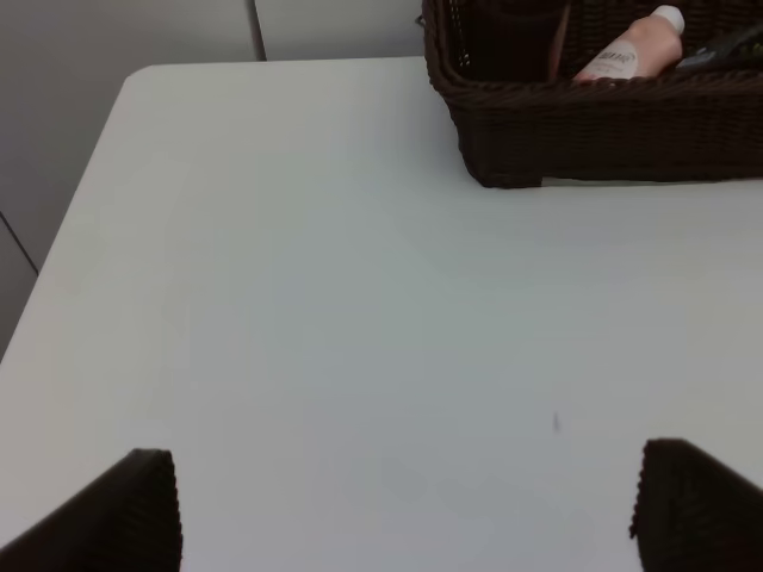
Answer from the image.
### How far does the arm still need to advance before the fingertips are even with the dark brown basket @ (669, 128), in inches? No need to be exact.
The approach-axis offset between the TCP and the dark brown basket @ (669, 128) is 15 in.

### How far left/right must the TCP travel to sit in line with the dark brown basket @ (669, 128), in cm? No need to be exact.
Compared with the fingertips, the dark brown basket @ (669, 128) sits off to the side by 19 cm right.

